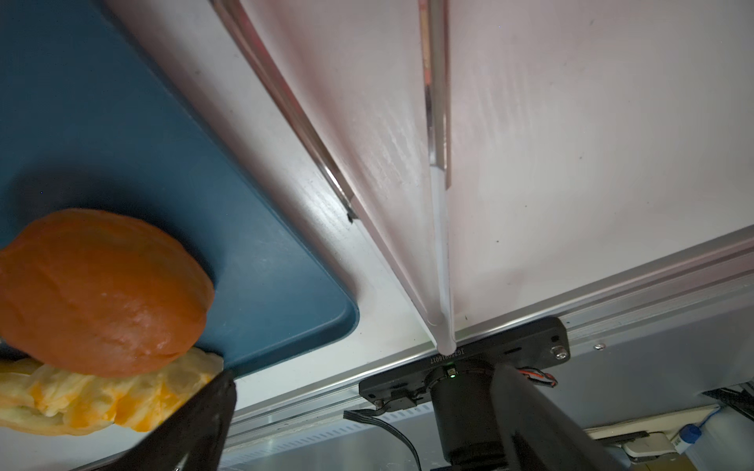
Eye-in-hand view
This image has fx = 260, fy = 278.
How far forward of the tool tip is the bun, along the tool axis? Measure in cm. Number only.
2.9
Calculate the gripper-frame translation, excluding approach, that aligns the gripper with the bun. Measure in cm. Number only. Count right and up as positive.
[-11.5, 1.6]
